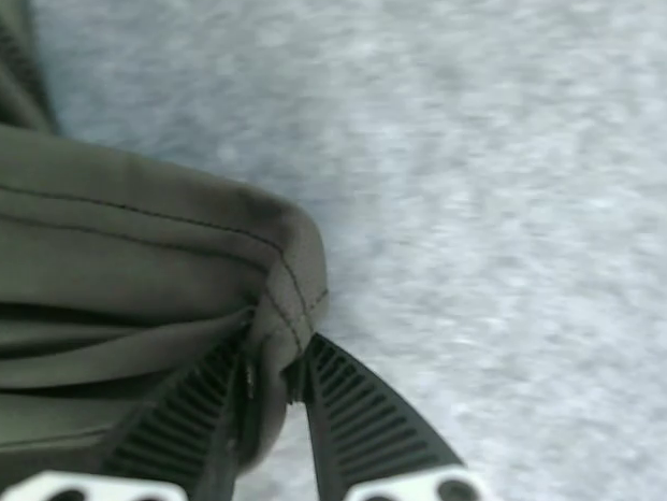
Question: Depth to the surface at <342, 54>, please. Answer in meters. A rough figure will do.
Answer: ~0.12 meters

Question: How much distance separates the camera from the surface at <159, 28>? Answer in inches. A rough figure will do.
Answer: ~5 inches

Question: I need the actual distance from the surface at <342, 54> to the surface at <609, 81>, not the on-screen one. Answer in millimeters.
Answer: ~70 millimeters

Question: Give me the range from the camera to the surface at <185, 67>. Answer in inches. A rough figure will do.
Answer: ~5 inches

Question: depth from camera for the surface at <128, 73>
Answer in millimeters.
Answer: ~124 millimeters

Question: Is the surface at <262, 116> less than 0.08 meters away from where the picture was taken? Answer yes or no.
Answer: no

